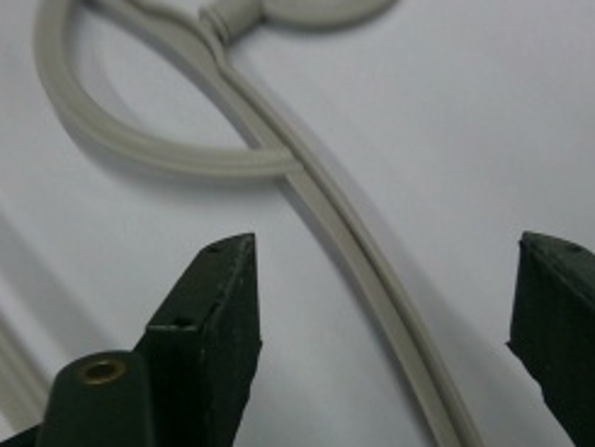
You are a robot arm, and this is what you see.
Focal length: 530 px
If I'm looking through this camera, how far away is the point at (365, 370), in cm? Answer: Depth: 13.3 cm.
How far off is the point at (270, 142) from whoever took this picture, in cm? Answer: Depth: 16.6 cm.
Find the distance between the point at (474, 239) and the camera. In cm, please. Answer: The depth is 14.4 cm.
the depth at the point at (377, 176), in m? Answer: The camera is 0.157 m from the point at (377, 176).
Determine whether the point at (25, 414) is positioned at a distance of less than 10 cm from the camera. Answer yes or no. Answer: no
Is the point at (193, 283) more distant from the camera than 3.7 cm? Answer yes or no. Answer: yes
